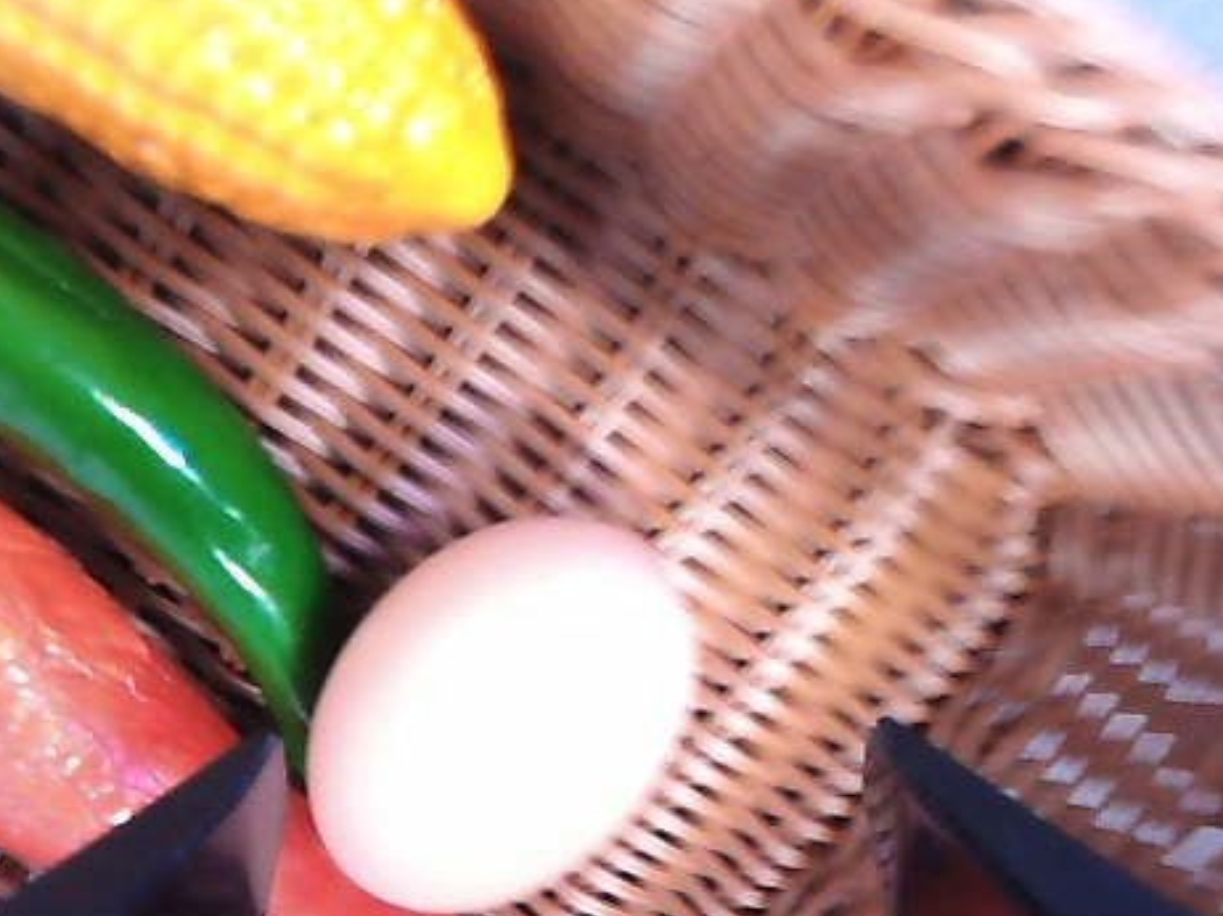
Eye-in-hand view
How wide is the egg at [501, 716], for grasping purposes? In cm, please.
6

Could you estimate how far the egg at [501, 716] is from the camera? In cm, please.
15

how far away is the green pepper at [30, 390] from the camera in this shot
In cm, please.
15

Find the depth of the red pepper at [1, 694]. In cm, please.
16

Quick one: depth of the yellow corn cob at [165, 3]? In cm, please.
13

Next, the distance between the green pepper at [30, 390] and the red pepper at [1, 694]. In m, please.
0.04

